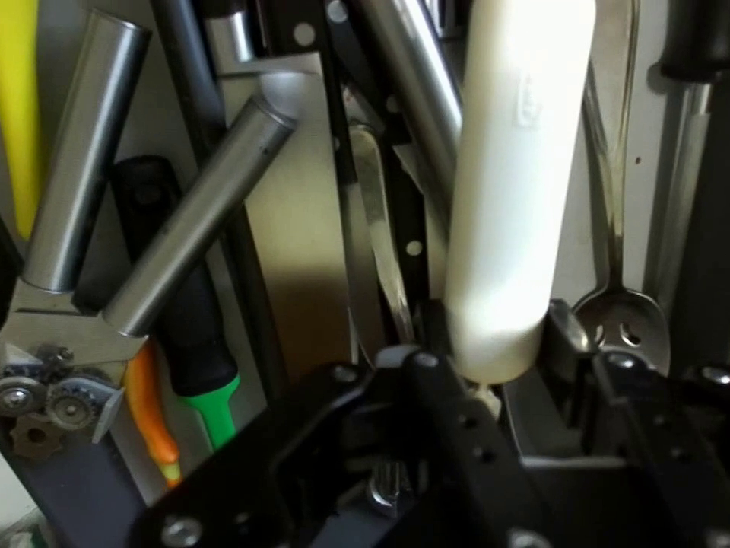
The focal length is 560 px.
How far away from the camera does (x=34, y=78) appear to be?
19.7cm

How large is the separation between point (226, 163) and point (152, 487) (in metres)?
0.216

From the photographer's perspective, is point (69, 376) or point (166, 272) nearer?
point (166, 272)

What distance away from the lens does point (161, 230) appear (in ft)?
0.671

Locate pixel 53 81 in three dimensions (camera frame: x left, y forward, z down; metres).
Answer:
(0.117, 0.215, -0.072)

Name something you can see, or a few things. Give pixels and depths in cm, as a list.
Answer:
- white potato peeler (521, 190): 13.7 cm

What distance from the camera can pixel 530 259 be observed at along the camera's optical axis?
146 millimetres

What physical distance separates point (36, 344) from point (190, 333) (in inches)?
2.29

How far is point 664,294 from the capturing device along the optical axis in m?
0.287

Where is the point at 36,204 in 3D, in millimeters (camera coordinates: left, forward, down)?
(123, 214, -26)

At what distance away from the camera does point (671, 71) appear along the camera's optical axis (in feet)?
0.766

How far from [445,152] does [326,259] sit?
0.216ft

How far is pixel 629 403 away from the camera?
0.332 feet

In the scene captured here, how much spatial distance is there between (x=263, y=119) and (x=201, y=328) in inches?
4.25

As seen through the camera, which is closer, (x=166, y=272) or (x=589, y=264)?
(x=166, y=272)

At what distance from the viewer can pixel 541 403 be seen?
310 millimetres

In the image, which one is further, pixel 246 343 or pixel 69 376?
pixel 246 343

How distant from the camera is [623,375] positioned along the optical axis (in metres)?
0.117
